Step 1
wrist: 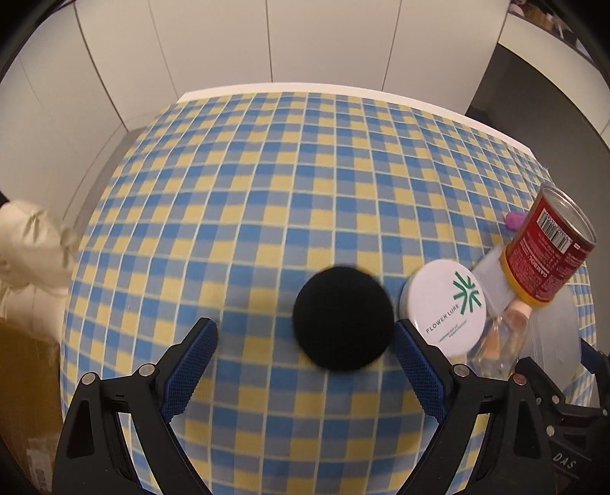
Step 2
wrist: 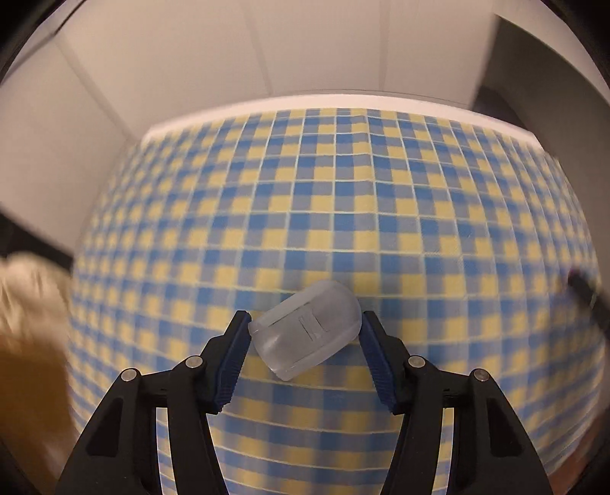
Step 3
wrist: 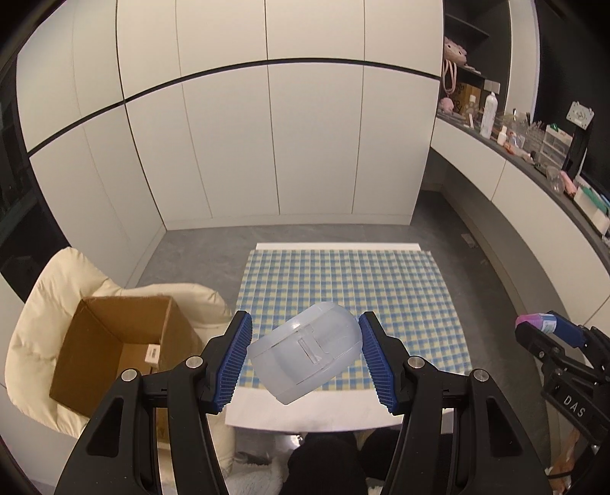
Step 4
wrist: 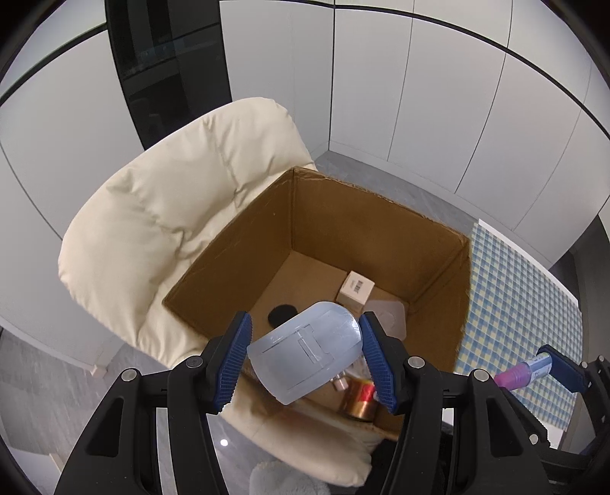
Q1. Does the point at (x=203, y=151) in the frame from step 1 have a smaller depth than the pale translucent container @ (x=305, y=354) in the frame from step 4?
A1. Nope

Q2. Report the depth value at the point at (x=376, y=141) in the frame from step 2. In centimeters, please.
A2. 17.2

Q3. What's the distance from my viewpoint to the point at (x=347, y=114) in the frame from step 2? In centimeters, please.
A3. 18.9

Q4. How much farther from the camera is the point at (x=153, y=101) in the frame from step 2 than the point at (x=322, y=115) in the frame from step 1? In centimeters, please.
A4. 10.5

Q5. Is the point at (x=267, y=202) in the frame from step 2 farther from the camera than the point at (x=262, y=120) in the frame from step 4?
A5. Nope

